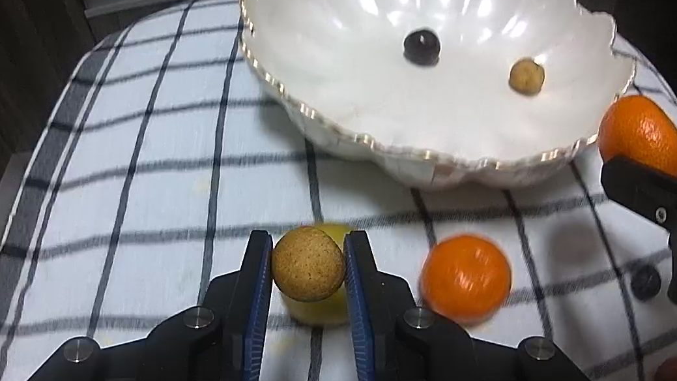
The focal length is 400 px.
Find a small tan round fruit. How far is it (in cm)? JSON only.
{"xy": [306, 258], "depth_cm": 10.6}
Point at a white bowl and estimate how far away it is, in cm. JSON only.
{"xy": [324, 34], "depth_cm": 32.4}
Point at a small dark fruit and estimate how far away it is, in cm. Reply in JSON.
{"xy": [422, 46], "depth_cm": 29.2}
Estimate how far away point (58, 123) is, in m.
0.281
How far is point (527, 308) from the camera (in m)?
0.176
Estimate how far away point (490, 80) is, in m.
0.289
